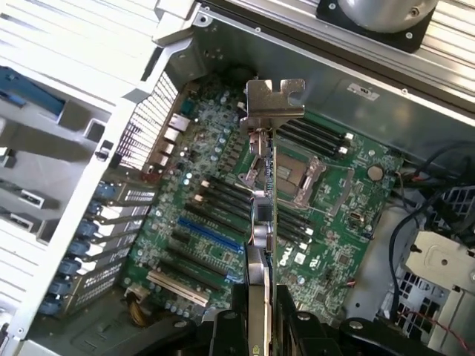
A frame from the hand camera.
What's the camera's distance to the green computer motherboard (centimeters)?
approx. 38.7 cm
